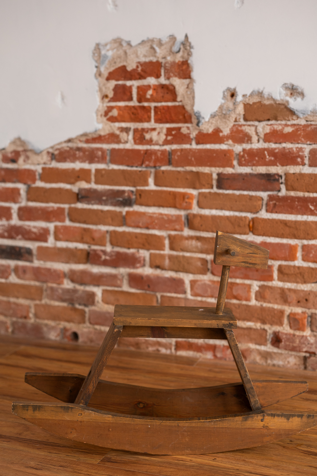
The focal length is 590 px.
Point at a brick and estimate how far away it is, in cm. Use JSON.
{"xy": [272, 157], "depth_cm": 188.7}
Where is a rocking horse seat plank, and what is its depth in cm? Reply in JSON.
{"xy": [172, 316], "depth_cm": 150.4}
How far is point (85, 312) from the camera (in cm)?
214.5
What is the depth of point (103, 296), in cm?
212.2
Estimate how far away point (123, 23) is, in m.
1.96
